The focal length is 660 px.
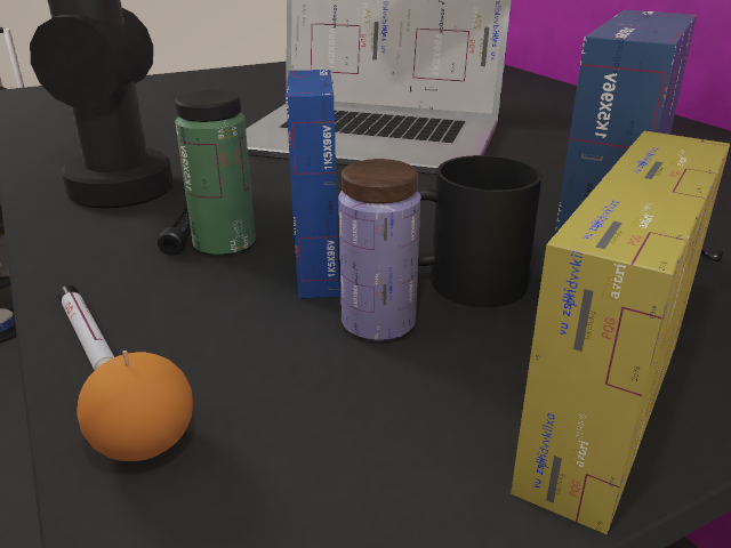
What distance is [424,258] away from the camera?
0.587 m

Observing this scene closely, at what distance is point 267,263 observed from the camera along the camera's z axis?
0.641 meters

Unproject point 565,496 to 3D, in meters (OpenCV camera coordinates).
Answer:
(0.111, 0.123, 0.365)

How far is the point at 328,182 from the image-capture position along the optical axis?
53.2cm

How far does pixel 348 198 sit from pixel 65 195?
1.537 feet

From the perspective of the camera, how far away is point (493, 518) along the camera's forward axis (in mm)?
372

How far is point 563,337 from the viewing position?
0.324 metres

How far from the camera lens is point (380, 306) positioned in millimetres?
502

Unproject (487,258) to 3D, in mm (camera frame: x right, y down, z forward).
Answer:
(101, -13, 546)

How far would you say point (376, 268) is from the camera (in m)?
0.487

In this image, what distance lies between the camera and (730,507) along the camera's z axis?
0.409 m

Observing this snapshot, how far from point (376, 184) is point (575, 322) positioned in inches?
7.49

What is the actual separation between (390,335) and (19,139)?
0.746 metres

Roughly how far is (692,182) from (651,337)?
125 millimetres

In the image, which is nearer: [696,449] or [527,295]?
[696,449]

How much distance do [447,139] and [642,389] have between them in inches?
26.43

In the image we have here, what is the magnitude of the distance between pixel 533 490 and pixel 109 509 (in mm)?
242

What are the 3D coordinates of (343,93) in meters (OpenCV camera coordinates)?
(-0.036, -0.297, 1.086)

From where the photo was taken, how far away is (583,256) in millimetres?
300
